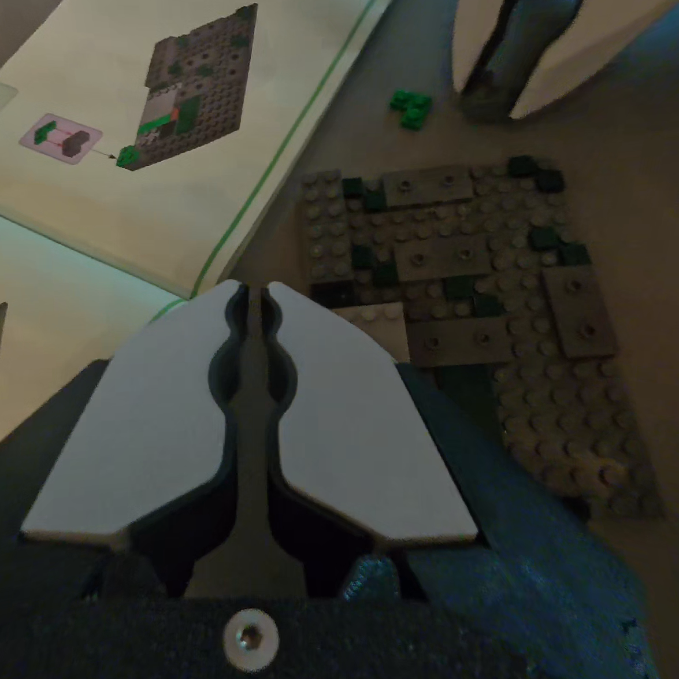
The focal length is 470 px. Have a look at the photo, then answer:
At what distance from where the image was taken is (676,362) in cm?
17.3

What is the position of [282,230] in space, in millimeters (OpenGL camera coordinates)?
(-26, 46, -191)

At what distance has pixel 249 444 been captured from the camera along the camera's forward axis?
0.162 metres

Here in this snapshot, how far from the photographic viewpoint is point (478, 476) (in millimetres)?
78

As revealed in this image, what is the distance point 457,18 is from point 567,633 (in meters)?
0.196

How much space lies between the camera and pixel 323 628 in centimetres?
5.2

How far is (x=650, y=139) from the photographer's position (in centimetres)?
20.1

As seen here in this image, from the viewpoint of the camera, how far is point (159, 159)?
197 mm

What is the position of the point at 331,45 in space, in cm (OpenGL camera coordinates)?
(-0.6, 14.0, -21.7)

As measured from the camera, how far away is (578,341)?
0.558 ft

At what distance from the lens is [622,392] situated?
0.544 ft

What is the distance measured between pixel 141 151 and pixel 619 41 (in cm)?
18.5

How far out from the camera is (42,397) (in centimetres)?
14.7

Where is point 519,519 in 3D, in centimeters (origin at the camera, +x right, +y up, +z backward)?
(2.4, -2.5, -7.3)
